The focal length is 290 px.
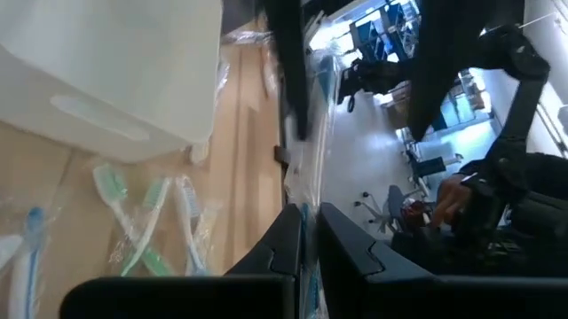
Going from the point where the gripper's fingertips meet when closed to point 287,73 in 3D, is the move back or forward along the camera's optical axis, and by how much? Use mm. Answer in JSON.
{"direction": "back", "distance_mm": 20}

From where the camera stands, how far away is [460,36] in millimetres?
80

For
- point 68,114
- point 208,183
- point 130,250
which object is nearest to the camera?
point 68,114

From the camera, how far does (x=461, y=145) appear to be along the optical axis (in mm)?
4030

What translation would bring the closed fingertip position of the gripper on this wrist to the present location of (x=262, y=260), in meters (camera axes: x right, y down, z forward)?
(-0.015, 0.003, -0.046)

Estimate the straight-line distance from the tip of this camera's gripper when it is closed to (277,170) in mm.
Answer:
337

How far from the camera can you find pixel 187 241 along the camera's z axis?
267mm

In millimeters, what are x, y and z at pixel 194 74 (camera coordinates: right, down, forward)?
(-76, -73, 238)

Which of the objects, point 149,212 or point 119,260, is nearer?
point 119,260

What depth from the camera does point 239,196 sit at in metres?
0.354

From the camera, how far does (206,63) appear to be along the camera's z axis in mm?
253

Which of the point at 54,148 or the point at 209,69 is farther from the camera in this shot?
the point at 209,69

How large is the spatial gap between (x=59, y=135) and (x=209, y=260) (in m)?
0.168

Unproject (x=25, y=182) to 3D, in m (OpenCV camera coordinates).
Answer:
(-0.170, 0.013, 0.185)

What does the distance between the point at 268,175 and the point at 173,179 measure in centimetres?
17.0

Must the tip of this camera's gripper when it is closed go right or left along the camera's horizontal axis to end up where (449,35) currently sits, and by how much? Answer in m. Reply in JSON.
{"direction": "right", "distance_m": 0.036}

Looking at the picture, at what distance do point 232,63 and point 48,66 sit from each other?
307mm

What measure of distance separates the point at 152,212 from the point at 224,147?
13.3cm

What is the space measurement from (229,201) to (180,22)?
19.2 centimetres

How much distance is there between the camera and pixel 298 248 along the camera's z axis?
0.233 feet

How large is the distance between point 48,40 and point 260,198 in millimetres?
280

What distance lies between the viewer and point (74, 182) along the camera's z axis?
0.208m

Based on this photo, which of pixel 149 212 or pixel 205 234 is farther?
pixel 205 234

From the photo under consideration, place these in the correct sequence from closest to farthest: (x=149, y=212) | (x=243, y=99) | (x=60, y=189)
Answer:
(x=60, y=189), (x=149, y=212), (x=243, y=99)

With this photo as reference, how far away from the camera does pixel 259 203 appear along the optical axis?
384 millimetres

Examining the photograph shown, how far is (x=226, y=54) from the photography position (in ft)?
1.397

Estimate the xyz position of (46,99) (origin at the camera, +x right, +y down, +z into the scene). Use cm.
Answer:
(-13.5, -3.5, 16.0)
